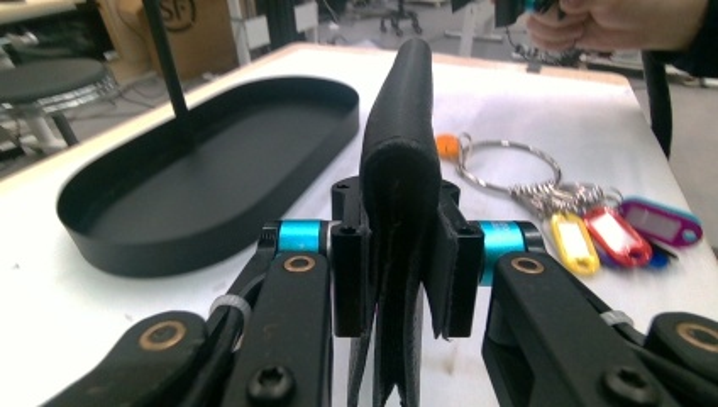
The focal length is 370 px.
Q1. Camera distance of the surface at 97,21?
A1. Looking through the camera, the surface at 97,21 is about 234.2 centimetres away.

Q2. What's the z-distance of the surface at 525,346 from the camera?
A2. The camera's distance to the surface at 525,346 comes out to 6.0 centimetres.

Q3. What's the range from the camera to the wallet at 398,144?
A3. From the viewpoint of this photo, the wallet at 398,144 is 8.1 centimetres away.

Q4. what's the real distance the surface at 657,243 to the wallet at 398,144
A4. The wallet at 398,144 lies at a distance from the surface at 657,243 of about 23.5 centimetres.

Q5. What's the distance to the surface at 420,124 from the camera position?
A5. The distance from the camera to the surface at 420,124 is 8.9 centimetres.

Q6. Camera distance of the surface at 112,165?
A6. The range from the camera to the surface at 112,165 is 29.7 centimetres.

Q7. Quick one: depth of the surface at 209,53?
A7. The camera's distance to the surface at 209,53 comes out to 242.2 centimetres.

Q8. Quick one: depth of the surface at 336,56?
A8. The distance between the lens and the surface at 336,56 is 60.6 centimetres.

